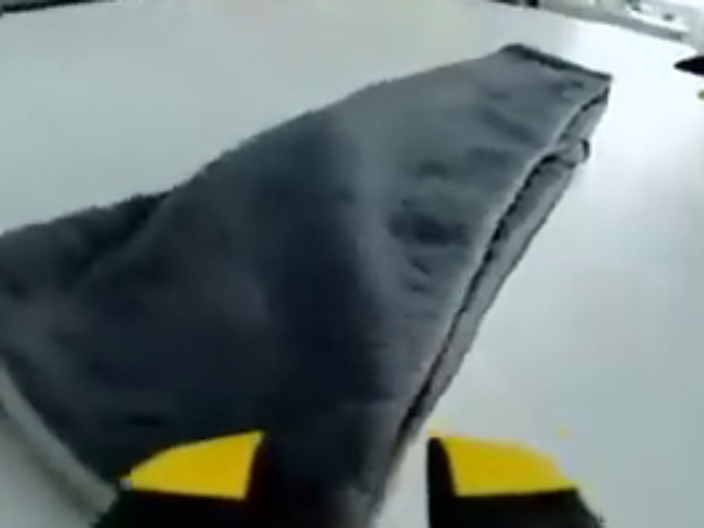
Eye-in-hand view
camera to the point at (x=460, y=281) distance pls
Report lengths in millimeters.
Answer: Around 227 mm.
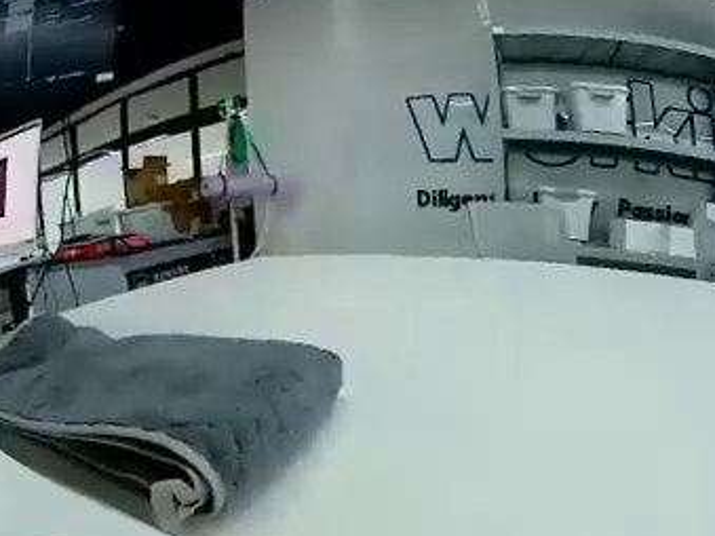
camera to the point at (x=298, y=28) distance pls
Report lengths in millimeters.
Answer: Around 2796 mm.
